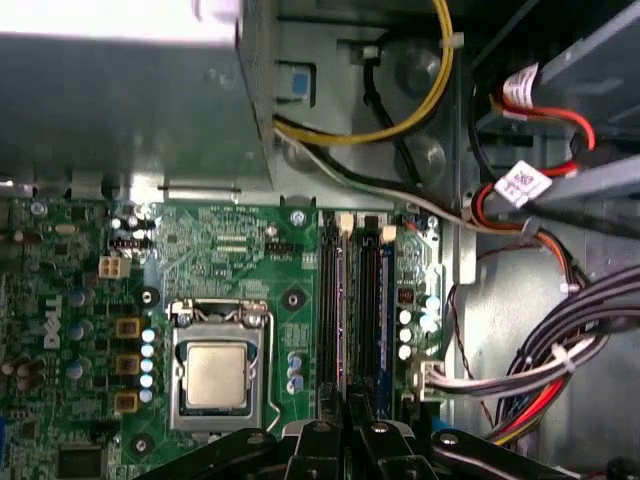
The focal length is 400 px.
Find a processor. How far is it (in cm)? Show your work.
Pixel: (216, 376)
Endpoints: (215, 342), (215, 408)
Apparent span = 408 − 342 = 66 px
Actual span ≈ 3.3 cm
Depth = focal length × actual span ÷ apparent span = 400 × 3.3 ÷ 66 = 20.0 cm
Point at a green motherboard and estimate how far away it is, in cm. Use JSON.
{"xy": [230, 240], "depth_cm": 20.9}
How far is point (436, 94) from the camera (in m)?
0.164
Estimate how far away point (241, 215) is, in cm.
21.0
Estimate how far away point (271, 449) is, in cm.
9.4
